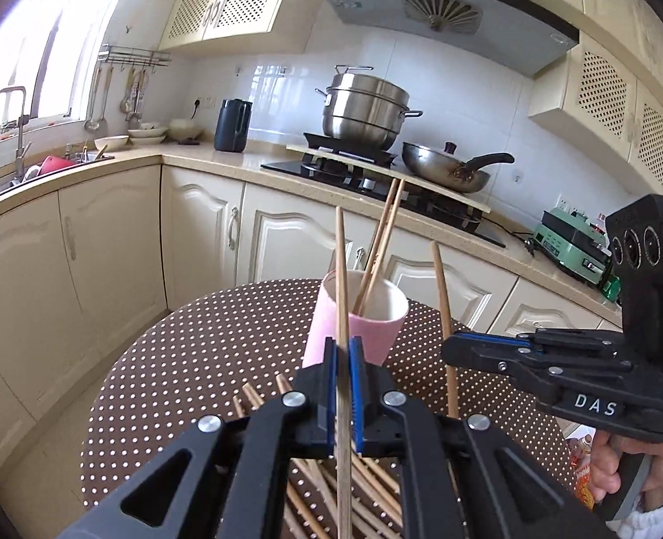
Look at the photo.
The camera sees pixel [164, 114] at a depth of 115.5 cm.
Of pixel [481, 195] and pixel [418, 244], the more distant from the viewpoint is pixel [481, 195].
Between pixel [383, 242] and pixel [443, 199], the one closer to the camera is pixel [383, 242].
